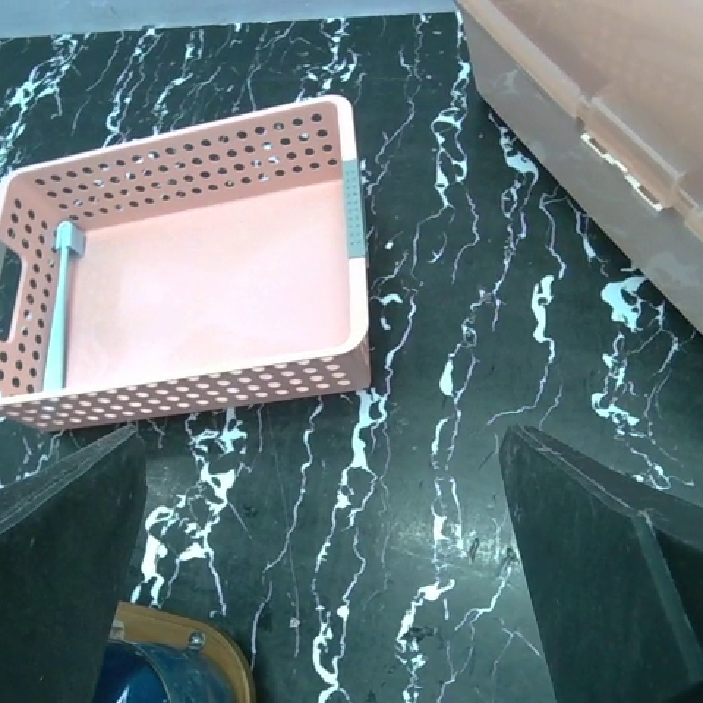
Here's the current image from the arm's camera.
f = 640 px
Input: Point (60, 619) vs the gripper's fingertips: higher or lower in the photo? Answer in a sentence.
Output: Point (60, 619) is lower in the photo.
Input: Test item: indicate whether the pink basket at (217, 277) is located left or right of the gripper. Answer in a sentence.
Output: To center on the pink basket, the arm must translate left.
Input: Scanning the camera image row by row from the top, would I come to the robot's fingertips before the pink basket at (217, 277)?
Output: No.
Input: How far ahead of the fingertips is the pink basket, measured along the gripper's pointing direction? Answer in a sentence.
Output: In the gripper's forward direction, the gap from the tips to the pink basket measures 30.4 cm.
